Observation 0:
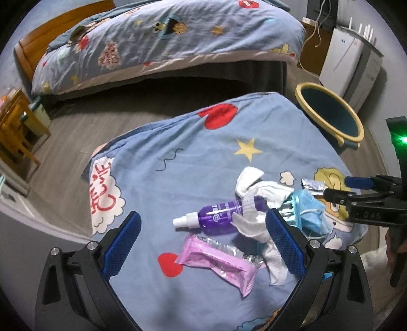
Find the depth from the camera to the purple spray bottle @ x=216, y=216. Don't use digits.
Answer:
one hundred ninety-seven millimetres
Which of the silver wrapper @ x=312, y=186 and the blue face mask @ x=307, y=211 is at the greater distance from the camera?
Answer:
the silver wrapper
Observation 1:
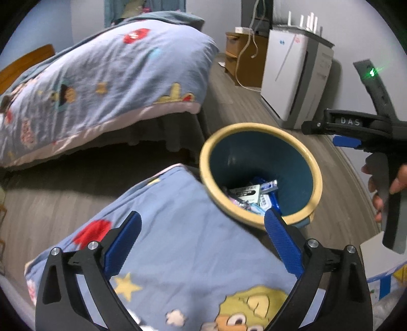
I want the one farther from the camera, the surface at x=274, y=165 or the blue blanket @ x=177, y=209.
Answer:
the surface at x=274, y=165
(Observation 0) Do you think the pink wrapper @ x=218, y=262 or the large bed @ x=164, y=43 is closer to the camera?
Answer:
the pink wrapper
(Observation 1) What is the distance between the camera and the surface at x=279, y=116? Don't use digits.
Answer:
eight hundred thirty-five millimetres
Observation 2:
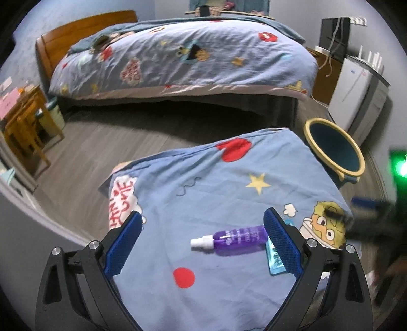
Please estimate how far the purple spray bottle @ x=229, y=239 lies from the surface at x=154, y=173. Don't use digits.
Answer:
one hundred ninety-five millimetres
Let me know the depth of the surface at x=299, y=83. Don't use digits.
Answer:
three hundred seventy-two millimetres
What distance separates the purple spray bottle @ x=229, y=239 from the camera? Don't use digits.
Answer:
two hundred twenty-one millimetres
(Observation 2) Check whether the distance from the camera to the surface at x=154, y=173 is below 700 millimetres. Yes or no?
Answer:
yes
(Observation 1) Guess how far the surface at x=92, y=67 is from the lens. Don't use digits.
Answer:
two hundred ninety-four millimetres
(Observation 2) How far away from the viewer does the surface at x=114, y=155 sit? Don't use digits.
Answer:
six hundred ninety-one millimetres
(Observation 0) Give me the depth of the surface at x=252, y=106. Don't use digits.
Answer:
three hundred forty millimetres
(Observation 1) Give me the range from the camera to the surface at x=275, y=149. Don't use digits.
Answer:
three hundred eighty-three millimetres
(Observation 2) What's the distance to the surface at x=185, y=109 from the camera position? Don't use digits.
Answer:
nine hundred five millimetres
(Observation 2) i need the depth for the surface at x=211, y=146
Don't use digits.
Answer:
three hundred sixty-four millimetres
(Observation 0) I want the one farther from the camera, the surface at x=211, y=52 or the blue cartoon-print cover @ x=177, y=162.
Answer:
the surface at x=211, y=52
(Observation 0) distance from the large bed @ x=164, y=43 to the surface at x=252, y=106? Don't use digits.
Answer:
four hundred fifty-two millimetres
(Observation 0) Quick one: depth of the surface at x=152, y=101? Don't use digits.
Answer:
seven hundred forty-six millimetres
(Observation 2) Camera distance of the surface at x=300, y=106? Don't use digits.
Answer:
one thousand twenty-seven millimetres
